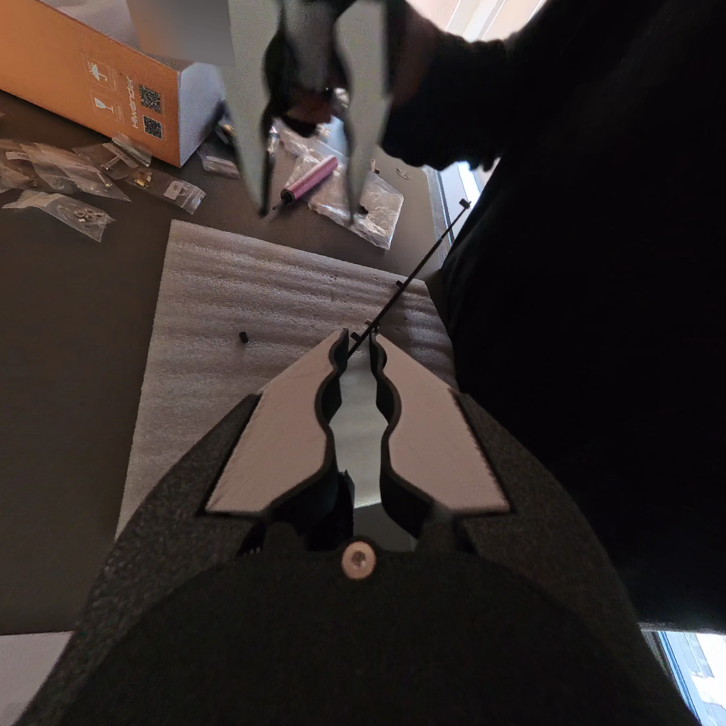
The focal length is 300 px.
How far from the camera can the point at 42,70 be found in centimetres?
27.2

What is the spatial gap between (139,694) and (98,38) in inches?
16.74

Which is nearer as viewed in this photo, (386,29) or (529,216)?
(386,29)

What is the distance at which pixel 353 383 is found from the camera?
11.44 inches

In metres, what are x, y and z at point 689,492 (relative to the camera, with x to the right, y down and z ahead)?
(0.188, 0.074, 0.175)

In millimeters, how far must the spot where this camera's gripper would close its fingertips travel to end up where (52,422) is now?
195

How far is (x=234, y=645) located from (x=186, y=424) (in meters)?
0.20

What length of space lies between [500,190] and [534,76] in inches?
3.77

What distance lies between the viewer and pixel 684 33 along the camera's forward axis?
0.17 meters

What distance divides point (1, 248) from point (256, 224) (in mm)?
206

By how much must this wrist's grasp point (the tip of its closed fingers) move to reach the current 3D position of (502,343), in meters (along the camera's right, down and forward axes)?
(0.136, -0.005, 0.145)

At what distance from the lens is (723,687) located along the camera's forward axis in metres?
1.25

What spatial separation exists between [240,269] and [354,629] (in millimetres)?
312

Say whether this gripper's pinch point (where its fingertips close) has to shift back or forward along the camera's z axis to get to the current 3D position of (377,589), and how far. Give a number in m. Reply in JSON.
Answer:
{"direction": "back", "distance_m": 0.104}

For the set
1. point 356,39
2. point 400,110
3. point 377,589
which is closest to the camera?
point 377,589

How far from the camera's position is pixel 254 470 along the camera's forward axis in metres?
0.07

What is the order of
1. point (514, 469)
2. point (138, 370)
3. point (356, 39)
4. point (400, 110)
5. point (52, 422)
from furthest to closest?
point (400, 110) → point (138, 370) → point (52, 422) → point (356, 39) → point (514, 469)

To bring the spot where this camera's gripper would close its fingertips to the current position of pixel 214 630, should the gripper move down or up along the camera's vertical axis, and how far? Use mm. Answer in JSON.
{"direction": "down", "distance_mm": 53}

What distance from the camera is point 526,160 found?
279 millimetres

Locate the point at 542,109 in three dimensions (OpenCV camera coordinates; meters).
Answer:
(0.162, -0.230, 0.276)

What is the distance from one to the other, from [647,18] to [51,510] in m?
0.45

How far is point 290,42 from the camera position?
0.18 metres

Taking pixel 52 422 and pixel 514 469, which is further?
pixel 52 422

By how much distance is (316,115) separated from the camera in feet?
0.78

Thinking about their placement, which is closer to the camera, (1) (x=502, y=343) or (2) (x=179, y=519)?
(2) (x=179, y=519)

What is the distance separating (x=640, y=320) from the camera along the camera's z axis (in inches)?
7.45

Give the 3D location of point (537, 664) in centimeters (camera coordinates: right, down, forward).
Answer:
(2.3, 4.1, 4.1)
